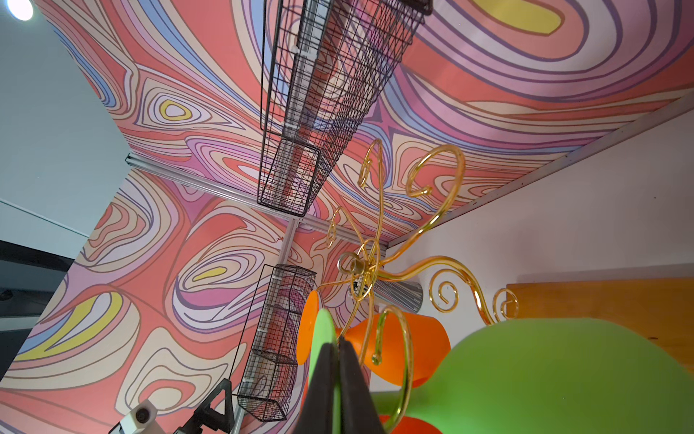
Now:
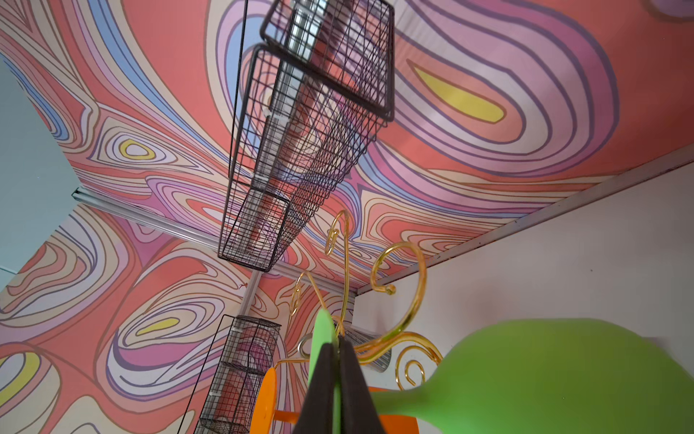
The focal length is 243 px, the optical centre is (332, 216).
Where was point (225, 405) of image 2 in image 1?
[271, 339]
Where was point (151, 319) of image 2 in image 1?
[203, 268]
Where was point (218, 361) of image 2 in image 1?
[263, 304]
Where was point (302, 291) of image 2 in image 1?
[334, 245]
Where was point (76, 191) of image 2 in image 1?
[128, 156]
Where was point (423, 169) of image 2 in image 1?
[460, 102]
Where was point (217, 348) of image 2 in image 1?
[261, 293]
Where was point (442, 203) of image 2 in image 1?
[481, 141]
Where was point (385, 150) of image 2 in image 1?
[418, 85]
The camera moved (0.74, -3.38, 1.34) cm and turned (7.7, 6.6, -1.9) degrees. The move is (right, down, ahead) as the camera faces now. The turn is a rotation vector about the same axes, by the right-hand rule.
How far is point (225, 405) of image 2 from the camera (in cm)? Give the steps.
Same point in image 1: (271, 339)
Lens distortion: small, but non-square pixels can throw off triangulation
Depth by eye ≈ 65.9 cm
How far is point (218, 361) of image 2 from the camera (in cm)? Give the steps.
Same point in image 1: (263, 304)
Lens distortion: small, but non-square pixels can throw off triangulation
Depth by eye ≈ 68.6 cm
